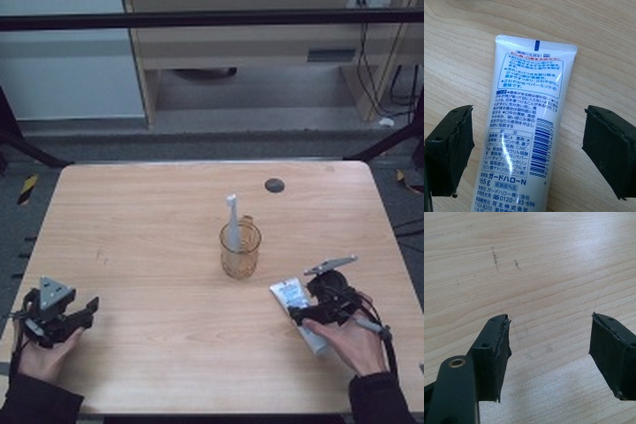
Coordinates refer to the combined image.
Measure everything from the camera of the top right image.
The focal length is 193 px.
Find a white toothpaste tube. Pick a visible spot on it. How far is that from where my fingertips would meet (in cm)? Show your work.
Where the fingertips would meet: at (527, 116), depth ≈ 11.2 cm
White toothpaste tube: at (524, 119), depth ≈ 11.1 cm
Forward = object depth − fingertip depth = 11.1 − 11.2 = -0.1 cm
Right of the fingertips ≈ -0.2 cm
Down from the fingertips ≈ 0.1 cm
Distance = √(forward² + right² + down²) = √((-0.1)² + (-0.2)² + 0.1²) = 0.2 cm
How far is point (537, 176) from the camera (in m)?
0.10
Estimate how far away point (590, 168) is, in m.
0.13
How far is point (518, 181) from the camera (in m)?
0.10
